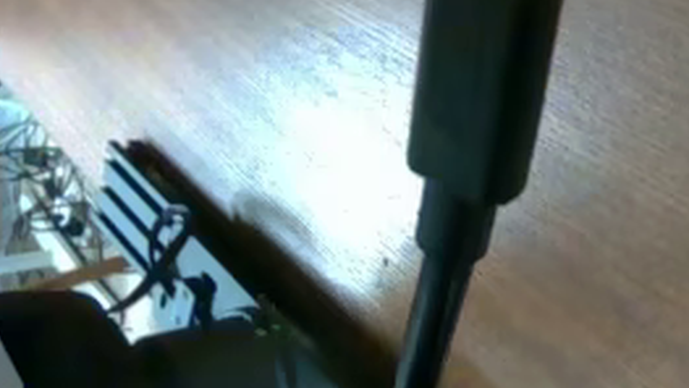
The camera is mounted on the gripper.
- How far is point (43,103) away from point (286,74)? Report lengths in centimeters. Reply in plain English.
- My estimate is 30.4cm.
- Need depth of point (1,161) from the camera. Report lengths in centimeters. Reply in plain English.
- Roughly 269.9cm from the viewpoint.
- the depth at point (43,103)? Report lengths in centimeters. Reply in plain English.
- Point (43,103) sits about 67.8cm away.
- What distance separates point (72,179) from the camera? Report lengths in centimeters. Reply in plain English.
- 253.6cm from the camera.
